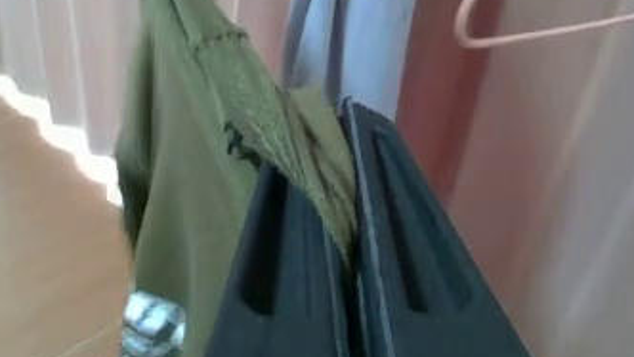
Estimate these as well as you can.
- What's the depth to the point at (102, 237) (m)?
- 1.29 meters
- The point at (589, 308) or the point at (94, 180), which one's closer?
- The point at (589, 308)
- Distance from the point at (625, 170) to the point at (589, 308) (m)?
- 0.20 meters
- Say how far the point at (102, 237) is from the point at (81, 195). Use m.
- 0.15 meters
